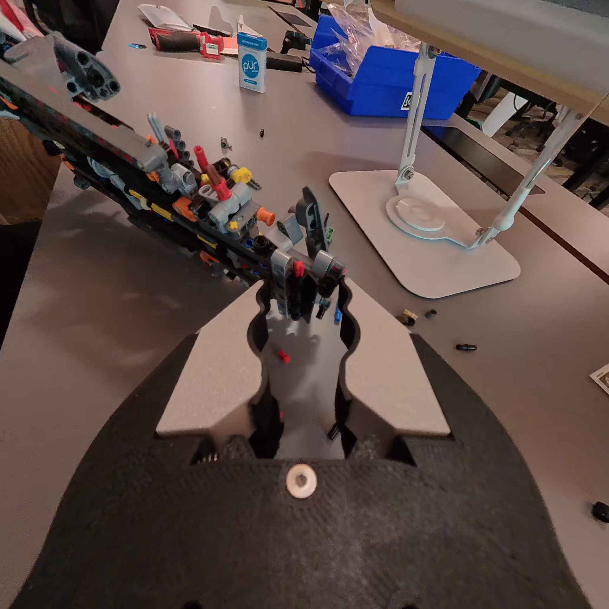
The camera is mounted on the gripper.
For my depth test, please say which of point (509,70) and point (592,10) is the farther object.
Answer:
Point (509,70).
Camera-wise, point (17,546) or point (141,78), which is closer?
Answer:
Point (17,546).
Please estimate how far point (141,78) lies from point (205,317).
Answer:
52.6 cm.
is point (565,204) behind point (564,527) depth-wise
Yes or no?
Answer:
Yes.
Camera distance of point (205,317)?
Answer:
20.0 cm.
